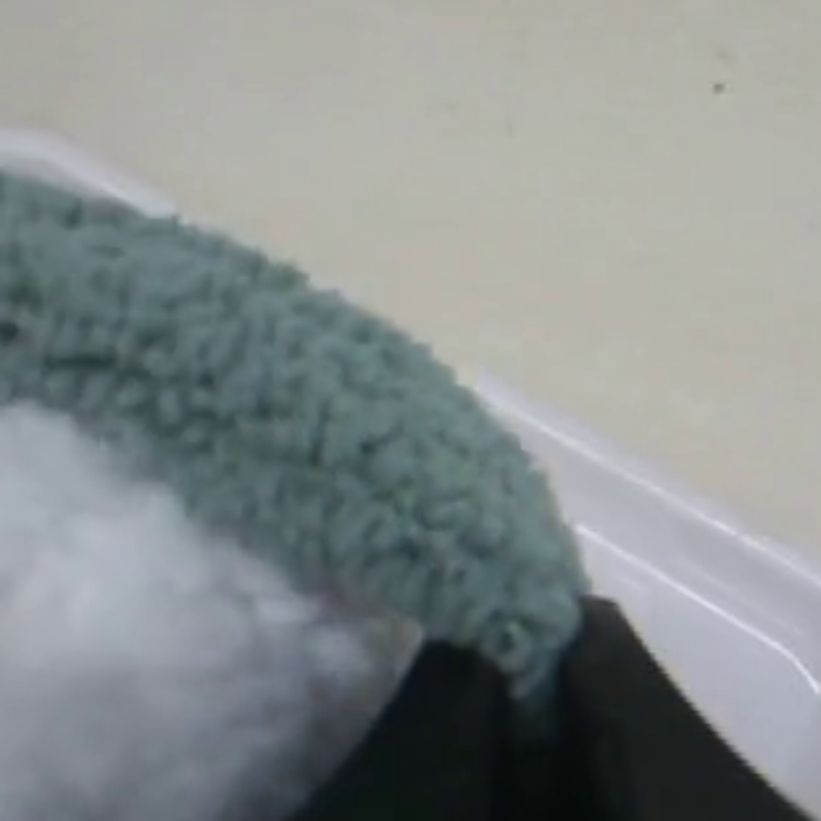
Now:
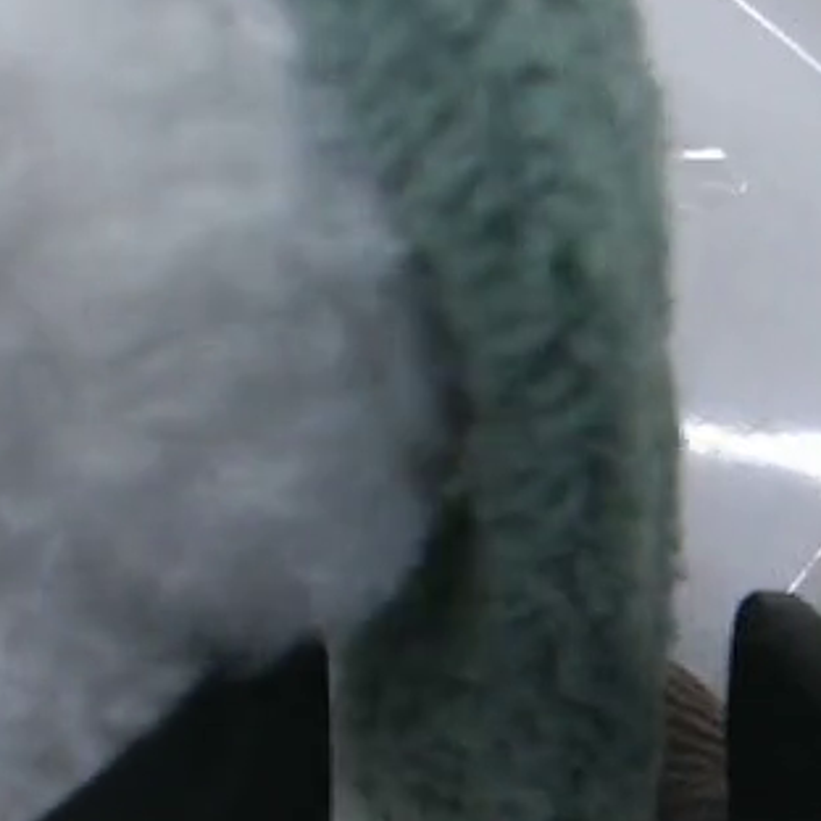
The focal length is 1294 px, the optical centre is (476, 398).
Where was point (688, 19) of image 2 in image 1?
hidden
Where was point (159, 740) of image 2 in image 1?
on the gripper
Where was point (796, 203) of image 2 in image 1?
hidden
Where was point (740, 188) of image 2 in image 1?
hidden
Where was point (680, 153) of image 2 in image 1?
hidden
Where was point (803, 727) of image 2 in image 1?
on the gripper
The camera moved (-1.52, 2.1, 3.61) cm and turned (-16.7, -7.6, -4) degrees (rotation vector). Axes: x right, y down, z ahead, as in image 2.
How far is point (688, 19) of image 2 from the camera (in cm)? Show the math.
In image 1: hidden, so can't triangulate
Estimated depth ~ 24.8 cm
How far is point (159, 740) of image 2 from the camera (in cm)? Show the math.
In image 1: it moves with the camera, so can't triangulate
Estimated depth ~ 9.1 cm
